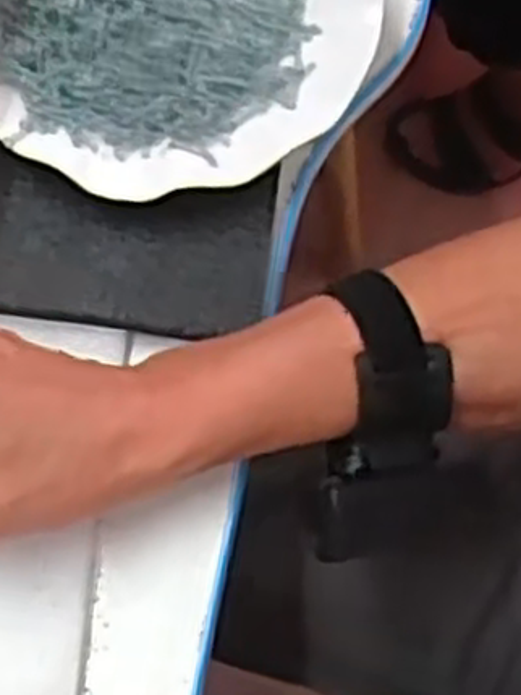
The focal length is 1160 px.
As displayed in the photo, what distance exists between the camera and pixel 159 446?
0.412 meters

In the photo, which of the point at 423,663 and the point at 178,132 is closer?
the point at 178,132

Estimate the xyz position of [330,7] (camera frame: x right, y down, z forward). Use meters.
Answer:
(0.030, -0.145, 0.496)

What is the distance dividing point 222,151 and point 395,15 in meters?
0.122

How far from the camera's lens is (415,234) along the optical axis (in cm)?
116.5

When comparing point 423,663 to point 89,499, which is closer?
point 89,499

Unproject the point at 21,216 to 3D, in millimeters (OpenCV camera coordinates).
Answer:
(-99, -54, 479)

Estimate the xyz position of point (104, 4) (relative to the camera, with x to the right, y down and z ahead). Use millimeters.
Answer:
(-65, -142, 481)

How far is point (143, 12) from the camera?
48.5 cm

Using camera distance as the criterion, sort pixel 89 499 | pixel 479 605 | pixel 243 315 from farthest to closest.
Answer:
pixel 479 605 → pixel 243 315 → pixel 89 499

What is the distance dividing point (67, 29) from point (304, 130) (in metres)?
0.106

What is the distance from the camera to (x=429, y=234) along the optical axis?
3.848ft

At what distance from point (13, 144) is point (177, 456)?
14.9 centimetres

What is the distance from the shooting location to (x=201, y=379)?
420mm

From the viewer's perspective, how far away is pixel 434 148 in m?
1.198

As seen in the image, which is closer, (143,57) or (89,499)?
(89,499)

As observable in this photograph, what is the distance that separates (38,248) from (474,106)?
29.09 inches

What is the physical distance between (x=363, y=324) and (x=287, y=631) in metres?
0.224

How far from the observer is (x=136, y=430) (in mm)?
409

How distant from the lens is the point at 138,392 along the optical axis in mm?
417

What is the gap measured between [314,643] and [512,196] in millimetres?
713

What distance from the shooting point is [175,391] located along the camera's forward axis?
0.418m

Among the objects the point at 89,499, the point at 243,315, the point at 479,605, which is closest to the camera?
the point at 89,499
